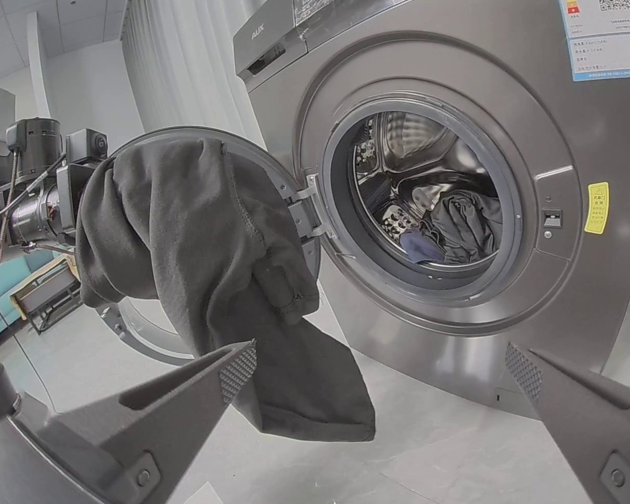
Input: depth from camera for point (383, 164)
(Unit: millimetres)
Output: The camera is 701 mm from point (383, 164).
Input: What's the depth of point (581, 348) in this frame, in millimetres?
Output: 247 mm or so.
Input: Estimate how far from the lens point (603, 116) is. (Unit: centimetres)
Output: Looks like 12.3 cm.
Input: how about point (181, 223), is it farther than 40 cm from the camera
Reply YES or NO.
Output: NO
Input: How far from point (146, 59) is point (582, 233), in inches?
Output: Straight line: 148.9 in.
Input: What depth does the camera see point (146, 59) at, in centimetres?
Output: The camera is 240.5 cm from point (146, 59).
